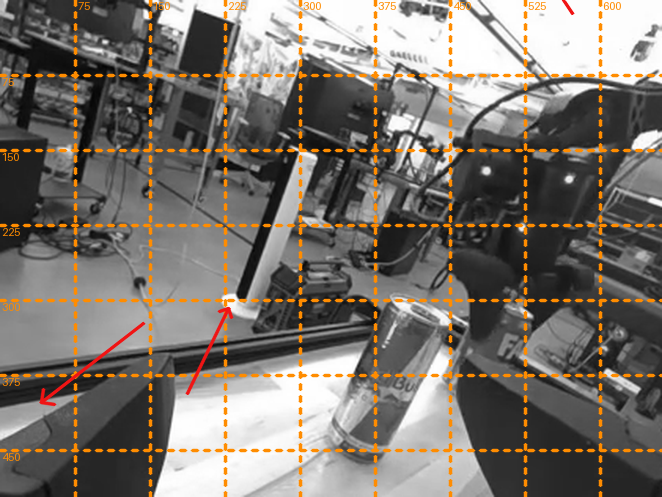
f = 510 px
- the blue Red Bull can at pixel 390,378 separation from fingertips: 0.294 m
